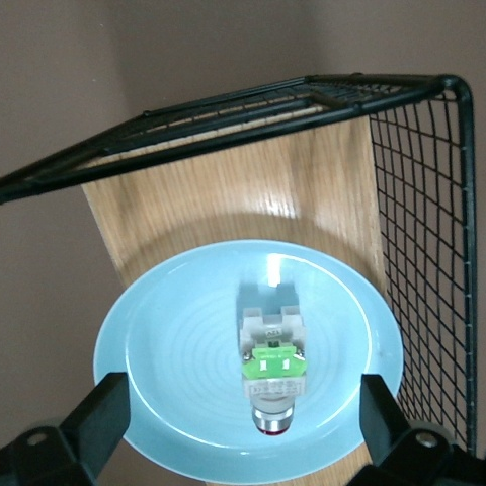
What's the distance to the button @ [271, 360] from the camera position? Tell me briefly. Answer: 218 mm.
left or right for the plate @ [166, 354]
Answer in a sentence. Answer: Pretty sure it's left.
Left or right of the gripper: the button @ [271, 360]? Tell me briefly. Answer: Right, I think.
